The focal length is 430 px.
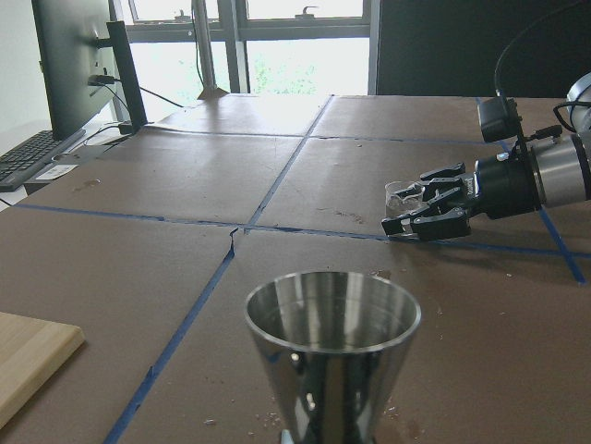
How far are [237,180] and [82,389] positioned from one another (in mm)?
445

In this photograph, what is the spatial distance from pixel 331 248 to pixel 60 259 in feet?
1.123

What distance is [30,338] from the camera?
1.290 feet

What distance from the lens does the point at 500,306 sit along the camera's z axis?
43.6cm

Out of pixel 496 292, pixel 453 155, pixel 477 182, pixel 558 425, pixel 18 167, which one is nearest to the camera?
pixel 558 425

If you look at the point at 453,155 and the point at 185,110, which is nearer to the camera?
the point at 453,155

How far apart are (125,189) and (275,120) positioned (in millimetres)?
450

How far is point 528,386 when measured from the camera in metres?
0.350

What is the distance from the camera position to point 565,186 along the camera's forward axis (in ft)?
1.478

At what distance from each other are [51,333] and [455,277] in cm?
41.6

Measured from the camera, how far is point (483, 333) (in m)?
0.405

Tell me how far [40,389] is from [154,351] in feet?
0.316

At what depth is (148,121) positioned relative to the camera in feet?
3.693

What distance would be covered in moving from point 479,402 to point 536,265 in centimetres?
22.3

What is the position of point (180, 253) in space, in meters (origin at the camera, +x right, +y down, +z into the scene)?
(-0.147, 0.037, 0.546)

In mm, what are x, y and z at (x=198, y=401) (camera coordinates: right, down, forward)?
(-80, 144, 349)

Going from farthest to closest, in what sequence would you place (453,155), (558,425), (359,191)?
1. (453,155)
2. (359,191)
3. (558,425)

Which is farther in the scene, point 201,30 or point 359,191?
point 201,30

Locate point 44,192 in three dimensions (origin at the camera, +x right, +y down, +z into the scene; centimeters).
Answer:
(-42.4, -5.3, 72.3)

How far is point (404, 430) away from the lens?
320 millimetres

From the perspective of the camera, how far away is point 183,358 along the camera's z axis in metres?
0.391

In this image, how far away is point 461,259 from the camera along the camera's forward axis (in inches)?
20.07

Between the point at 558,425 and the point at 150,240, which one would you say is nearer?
the point at 558,425
